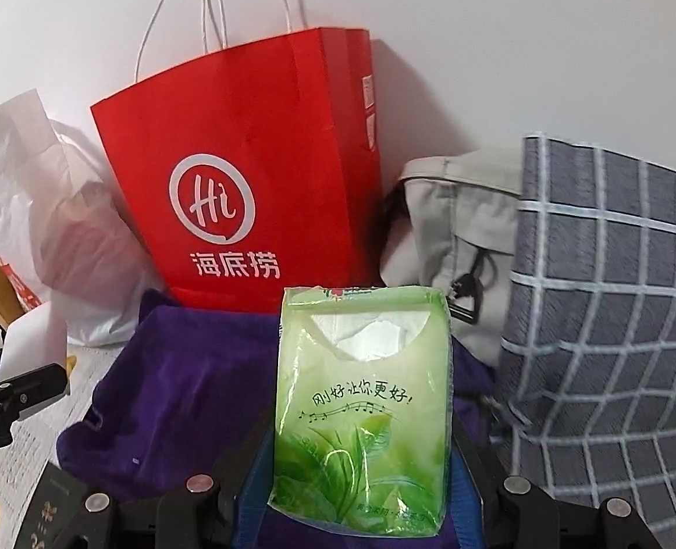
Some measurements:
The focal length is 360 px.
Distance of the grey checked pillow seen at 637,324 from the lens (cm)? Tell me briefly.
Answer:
The grey checked pillow seen at 637,324 lies at roughly 17.5 cm from the camera.
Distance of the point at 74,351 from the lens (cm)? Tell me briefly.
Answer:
The point at 74,351 lies at roughly 38.9 cm from the camera.
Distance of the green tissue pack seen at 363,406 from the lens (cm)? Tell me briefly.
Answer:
The green tissue pack seen at 363,406 lies at roughly 9.7 cm from the camera.
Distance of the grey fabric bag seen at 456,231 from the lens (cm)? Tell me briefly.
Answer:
The grey fabric bag seen at 456,231 lies at roughly 25.5 cm from the camera.
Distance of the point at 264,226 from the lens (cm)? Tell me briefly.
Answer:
The point at 264,226 lies at roughly 28.4 cm from the camera.
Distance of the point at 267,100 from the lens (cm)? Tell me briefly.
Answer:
The point at 267,100 lies at roughly 22.1 cm from the camera.
